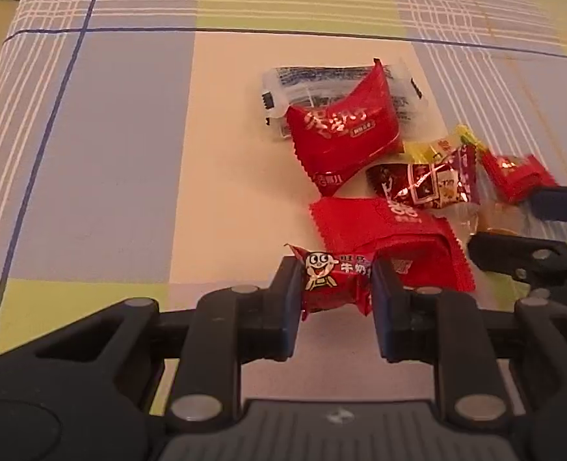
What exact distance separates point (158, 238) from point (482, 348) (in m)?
0.161

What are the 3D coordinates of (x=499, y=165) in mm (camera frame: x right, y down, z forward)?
(110, -31, 232)

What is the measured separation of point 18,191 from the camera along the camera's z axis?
8.42 inches

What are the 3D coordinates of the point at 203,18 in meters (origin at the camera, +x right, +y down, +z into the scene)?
(-0.055, -0.137, 0.297)

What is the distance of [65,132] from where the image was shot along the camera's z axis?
0.236m

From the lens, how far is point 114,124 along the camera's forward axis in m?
0.243

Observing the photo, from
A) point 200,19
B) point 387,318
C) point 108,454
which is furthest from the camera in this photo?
point 200,19

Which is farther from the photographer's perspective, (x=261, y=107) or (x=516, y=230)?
(x=261, y=107)

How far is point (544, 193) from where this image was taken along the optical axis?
213 mm

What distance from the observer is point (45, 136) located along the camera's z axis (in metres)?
0.234

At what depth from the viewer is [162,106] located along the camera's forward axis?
0.252m

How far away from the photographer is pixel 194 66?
271 mm

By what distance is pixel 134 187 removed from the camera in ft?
0.732

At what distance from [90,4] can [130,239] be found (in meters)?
0.192

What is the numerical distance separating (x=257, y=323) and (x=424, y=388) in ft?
0.363

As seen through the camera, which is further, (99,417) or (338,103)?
(338,103)

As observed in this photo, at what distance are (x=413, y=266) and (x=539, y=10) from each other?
31.0cm

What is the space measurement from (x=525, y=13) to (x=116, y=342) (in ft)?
1.320

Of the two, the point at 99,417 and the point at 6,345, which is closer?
the point at 99,417

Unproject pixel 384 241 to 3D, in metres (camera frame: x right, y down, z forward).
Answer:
(0.039, 0.005, 0.188)

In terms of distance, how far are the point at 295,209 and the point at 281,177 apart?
0.020 metres

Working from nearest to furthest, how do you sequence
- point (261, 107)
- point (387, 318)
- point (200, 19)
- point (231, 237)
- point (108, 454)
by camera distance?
point (108, 454) → point (387, 318) → point (231, 237) → point (261, 107) → point (200, 19)

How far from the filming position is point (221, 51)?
281 mm
